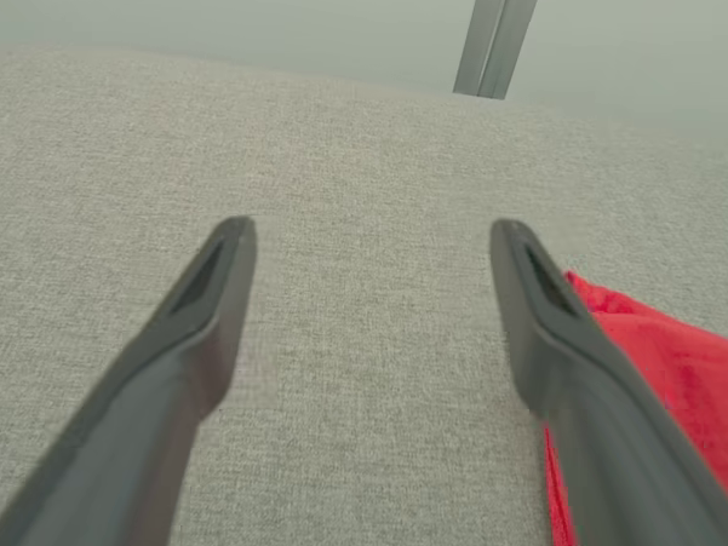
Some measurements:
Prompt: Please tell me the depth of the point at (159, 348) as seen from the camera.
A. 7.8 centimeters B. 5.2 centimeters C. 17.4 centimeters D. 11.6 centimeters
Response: A

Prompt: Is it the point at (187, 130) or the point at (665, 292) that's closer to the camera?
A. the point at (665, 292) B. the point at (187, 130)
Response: A

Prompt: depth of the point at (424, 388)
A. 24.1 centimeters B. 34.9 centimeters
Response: A

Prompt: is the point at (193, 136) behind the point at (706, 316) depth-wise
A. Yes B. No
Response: A

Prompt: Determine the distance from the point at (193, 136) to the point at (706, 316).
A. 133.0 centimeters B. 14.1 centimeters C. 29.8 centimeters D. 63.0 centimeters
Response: C

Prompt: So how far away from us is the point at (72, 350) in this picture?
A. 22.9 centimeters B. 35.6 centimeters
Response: A

